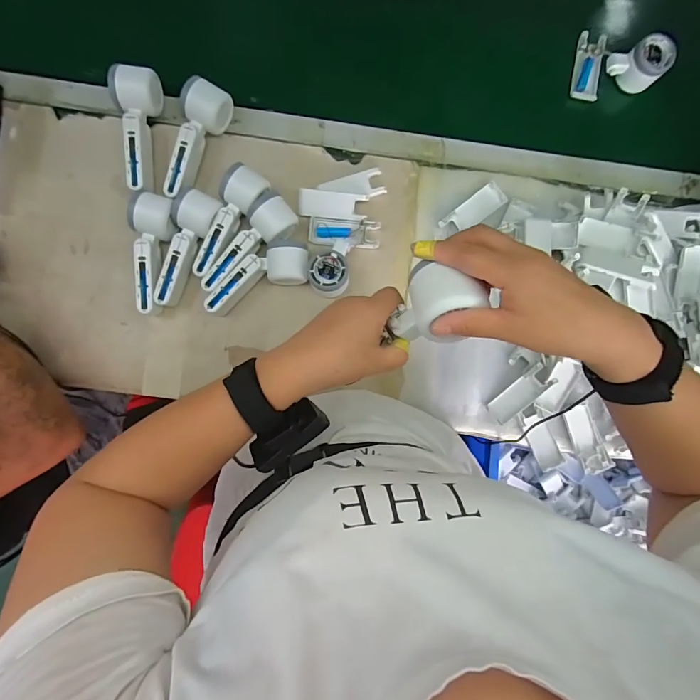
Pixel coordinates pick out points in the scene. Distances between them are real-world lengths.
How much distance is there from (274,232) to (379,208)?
162 mm

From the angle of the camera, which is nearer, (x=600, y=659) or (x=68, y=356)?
(x=600, y=659)

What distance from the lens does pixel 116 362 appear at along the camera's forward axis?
0.585 m

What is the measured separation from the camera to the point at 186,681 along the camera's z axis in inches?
6.70

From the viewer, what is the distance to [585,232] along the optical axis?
0.566 metres

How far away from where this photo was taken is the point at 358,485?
9.74 inches

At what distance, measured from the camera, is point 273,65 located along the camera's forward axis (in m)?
0.608

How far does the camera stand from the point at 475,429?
60.5 centimetres

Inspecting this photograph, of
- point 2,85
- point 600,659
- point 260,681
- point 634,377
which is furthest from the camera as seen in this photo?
point 2,85

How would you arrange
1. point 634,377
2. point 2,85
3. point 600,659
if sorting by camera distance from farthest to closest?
point 2,85 → point 634,377 → point 600,659

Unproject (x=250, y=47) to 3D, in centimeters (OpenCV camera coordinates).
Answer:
(-14.9, -45.5, 59.9)

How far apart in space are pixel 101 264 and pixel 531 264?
588 millimetres

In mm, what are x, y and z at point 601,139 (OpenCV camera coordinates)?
(402, -337, 638)

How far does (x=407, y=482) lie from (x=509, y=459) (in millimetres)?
619

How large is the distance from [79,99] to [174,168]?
0.179 m

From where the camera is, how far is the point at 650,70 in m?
0.569

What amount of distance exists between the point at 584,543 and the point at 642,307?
45.4cm

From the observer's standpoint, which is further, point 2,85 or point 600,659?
point 2,85

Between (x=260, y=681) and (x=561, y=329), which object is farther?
(x=561, y=329)

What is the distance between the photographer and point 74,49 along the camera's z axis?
1.978 ft

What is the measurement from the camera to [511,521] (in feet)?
0.802

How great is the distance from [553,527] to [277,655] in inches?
6.91

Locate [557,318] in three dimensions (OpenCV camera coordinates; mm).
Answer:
(142, -22, 273)
